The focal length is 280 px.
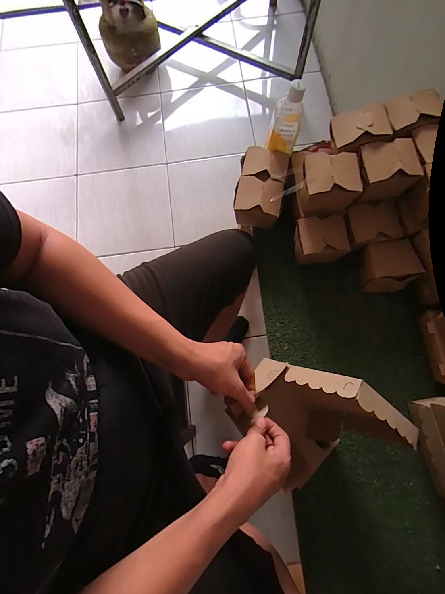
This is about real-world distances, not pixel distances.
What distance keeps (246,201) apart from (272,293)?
0.211 meters

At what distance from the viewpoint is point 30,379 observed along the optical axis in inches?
8.92

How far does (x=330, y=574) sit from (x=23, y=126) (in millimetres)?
1974

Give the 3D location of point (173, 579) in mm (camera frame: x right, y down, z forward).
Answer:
(-48, 279, 274)

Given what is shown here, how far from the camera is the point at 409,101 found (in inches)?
21.08

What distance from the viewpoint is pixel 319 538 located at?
1.803 feet

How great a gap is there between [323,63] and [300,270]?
1425 millimetres

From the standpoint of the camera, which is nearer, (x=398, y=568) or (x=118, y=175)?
(x=398, y=568)

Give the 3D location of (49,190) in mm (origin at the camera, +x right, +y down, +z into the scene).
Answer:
(-789, -485, 1266)

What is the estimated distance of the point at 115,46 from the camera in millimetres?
1261

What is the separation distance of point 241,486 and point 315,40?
178.9cm

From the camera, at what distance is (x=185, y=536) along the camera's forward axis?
0.295 meters

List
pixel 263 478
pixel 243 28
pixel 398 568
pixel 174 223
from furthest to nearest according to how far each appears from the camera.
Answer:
pixel 243 28 > pixel 174 223 > pixel 398 568 > pixel 263 478

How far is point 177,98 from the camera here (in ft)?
4.756

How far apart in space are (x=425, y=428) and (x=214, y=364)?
0.436 m

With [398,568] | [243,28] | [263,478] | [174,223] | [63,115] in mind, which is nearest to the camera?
[263,478]

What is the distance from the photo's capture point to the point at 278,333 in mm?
615

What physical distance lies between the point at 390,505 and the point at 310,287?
1.490ft

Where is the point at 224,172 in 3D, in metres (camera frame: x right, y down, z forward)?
(0.010, -0.553, 1.227)

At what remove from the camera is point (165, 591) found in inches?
10.60

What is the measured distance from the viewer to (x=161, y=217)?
1.238m

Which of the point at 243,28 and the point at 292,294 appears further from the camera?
the point at 243,28

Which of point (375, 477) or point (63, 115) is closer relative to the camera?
point (375, 477)
